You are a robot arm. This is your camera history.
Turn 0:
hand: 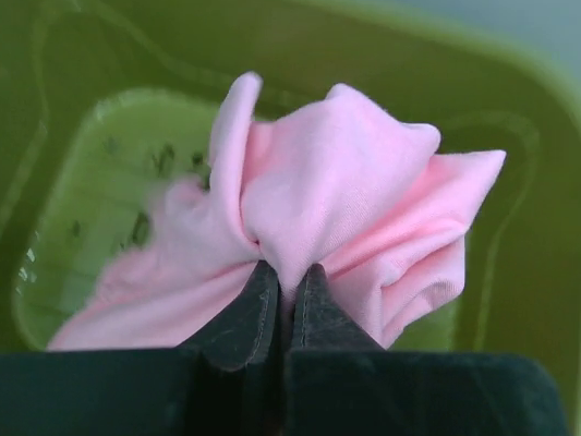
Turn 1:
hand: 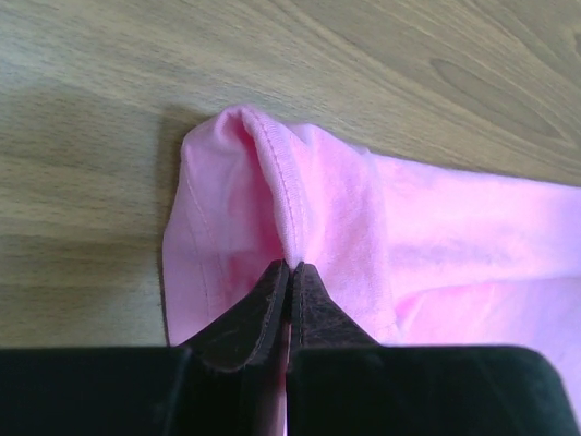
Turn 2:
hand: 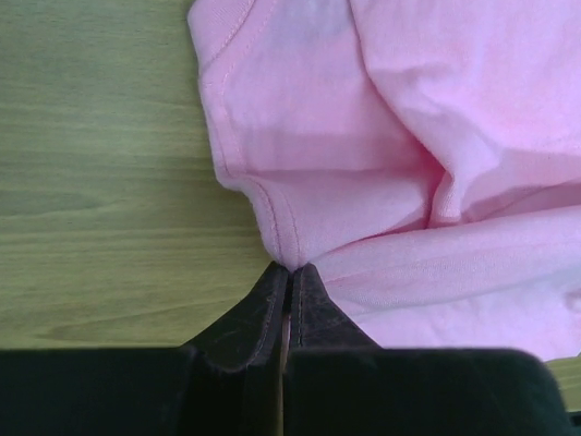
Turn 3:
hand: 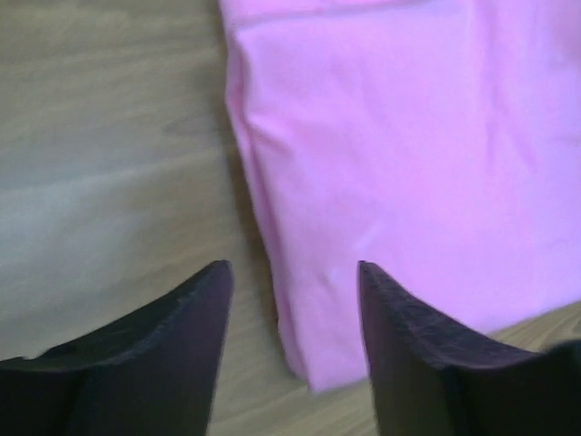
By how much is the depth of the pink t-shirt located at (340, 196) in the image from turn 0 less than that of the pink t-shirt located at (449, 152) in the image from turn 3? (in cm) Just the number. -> 10.4
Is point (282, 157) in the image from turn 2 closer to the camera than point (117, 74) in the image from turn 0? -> yes
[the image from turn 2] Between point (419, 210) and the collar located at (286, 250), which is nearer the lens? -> collar located at (286, 250)
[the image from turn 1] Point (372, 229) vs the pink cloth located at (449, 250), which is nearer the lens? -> point (372, 229)
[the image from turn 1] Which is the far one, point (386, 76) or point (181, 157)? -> point (386, 76)
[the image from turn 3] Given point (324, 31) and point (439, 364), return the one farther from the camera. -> point (324, 31)
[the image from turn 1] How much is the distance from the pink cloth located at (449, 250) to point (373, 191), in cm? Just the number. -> 8.6
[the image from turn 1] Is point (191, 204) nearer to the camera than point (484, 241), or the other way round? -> point (191, 204)
